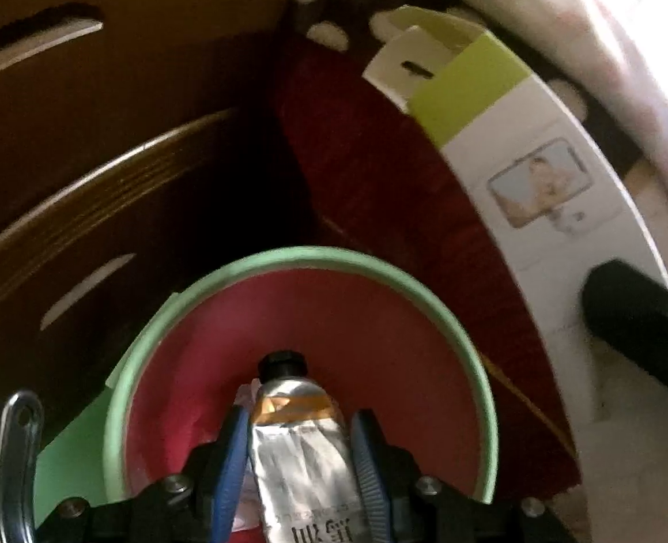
**Question:** Measure the spot at pixel x=135, y=74 to the spot at pixel x=287, y=298, straight line. In centimetres, please.
**Answer:** approx 18.1cm

**Question:** is the tube at x=313, y=486 more distant from the lens than the spot at pixel x=329, y=77
**Answer:** no

**Question:** So how far away from us is the spot at pixel x=373, y=376 in this picture (centimetres)?
**Answer:** Depth: 29.2cm.

**Question:** Is the spot at pixel x=435, y=109 nearer to the camera than the spot at pixel x=287, y=298, or the other way round?
**Answer:** It's the spot at pixel x=435, y=109.

**Question:** Does the camera see the spot at pixel x=135, y=74 from a shorter distance than the spot at pixel x=454, y=368?
**Answer:** yes

**Question:** 14cm: is the spot at pixel x=44, y=493 farther than that from the camera?
**Answer:** yes

